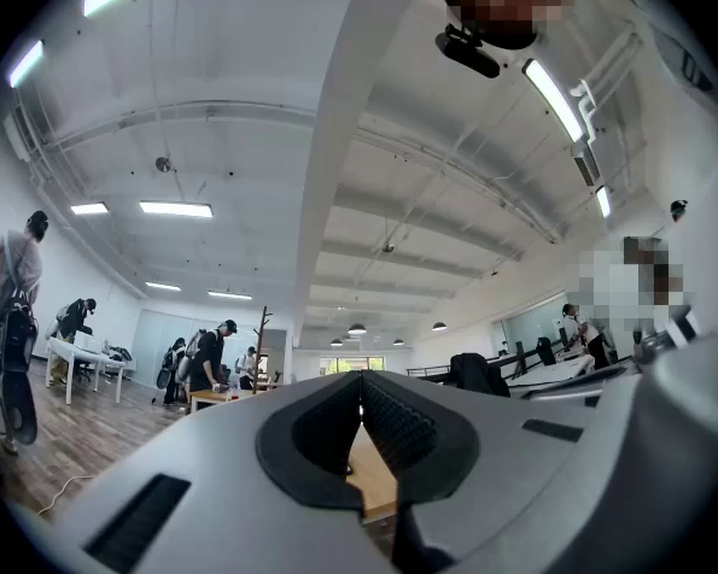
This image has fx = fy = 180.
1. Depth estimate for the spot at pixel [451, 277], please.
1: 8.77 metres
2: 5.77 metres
2
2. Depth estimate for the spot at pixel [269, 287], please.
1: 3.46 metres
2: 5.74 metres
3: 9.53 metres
2
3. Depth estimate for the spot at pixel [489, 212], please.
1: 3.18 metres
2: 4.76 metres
1
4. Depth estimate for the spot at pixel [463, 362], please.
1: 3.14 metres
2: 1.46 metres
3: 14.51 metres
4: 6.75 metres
2
